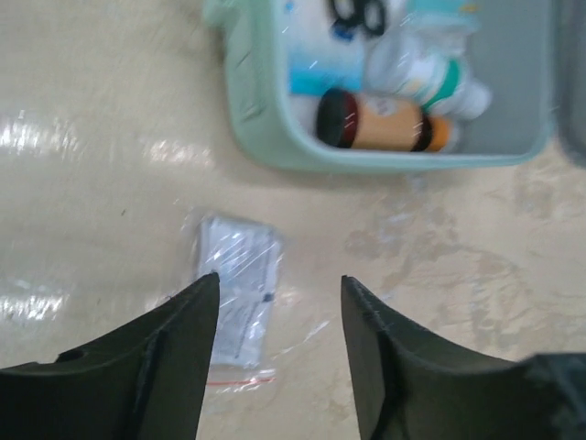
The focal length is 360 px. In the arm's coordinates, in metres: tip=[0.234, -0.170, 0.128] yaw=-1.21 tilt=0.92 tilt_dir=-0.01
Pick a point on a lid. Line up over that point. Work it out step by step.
Lid: at (564, 34)
Where the gripper would land: (218, 257)
Gap right in the image: about 0.221 m
Gap up in the image: about 0.158 m
Image right, in the arm's axes = (cos(yaw), sin(yaw)) = (cos(-1.21), sin(-1.21)) = (0.353, -0.936)
Image up, in the arm's axes = (-sin(yaw), cos(yaw)) = (0.936, 0.353)
Move = gap right * image right + gap up * image up = 0.221 * (0.353, -0.936) + 0.158 * (0.936, 0.353) = (0.226, -0.151) m
New position = tip + move = (0.234, -0.170) + (0.226, -0.151) = (0.460, -0.321) m
Distance to move = sqrt(0.226^2 + (-0.151)^2) = 0.272 m
Lined up to begin with (within 0.02 m)? 0.272 >= 0.02, so no
